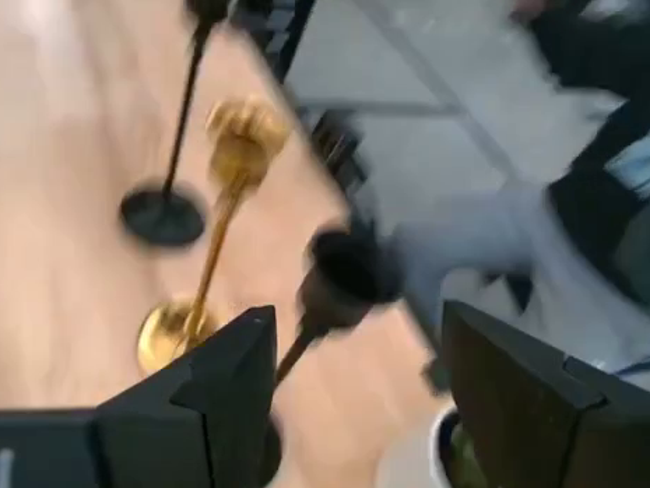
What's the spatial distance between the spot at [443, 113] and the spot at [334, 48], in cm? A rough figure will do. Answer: approximately 61 cm
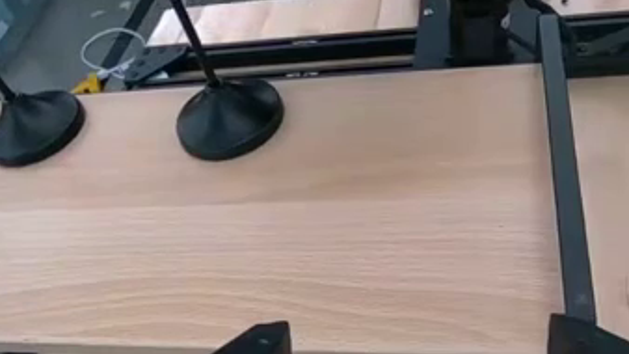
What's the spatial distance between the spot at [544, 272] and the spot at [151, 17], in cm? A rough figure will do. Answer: approximately 253 cm
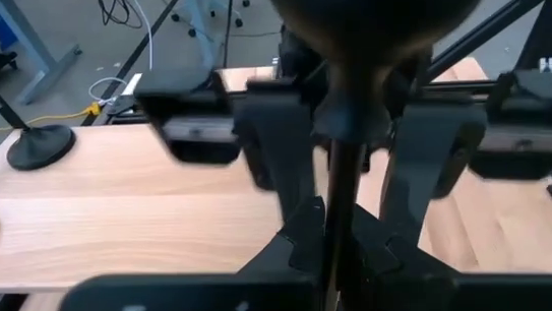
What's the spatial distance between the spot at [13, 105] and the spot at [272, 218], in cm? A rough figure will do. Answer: approximately 270 cm
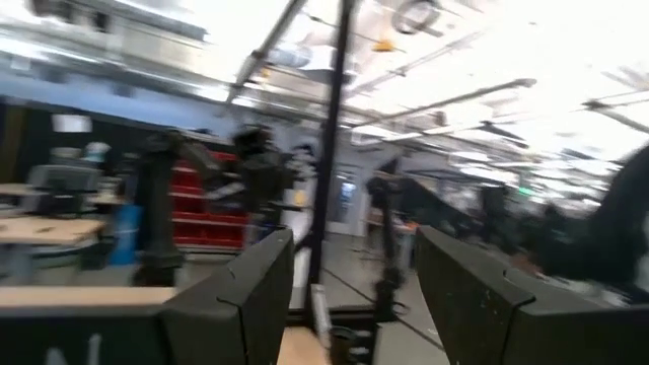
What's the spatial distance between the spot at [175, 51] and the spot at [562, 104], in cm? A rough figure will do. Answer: approximately 509 cm
